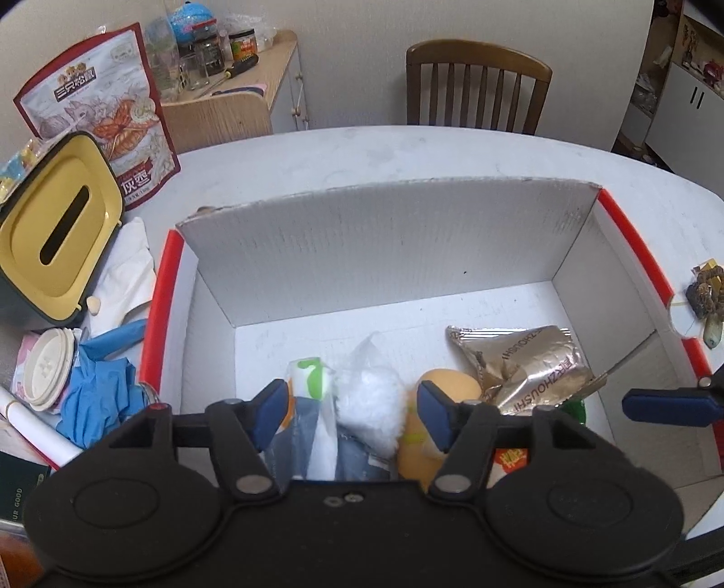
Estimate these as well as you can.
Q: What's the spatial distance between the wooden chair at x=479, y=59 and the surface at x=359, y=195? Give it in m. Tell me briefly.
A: Roughly 0.91 m in a straight line.
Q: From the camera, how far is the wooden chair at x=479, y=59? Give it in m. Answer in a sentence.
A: That's 0.71 m.
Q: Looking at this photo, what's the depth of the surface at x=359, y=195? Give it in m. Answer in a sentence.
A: The surface at x=359, y=195 sits about 0.17 m away.
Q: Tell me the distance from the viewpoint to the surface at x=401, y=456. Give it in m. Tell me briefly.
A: Estimated at 0.16 m.
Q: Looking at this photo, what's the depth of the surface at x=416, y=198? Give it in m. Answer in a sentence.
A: The depth is 0.18 m.
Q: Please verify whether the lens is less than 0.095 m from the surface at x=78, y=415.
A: No
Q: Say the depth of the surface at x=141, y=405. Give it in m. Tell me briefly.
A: Somewhere near 0.21 m.
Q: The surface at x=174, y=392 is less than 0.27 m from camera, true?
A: Yes
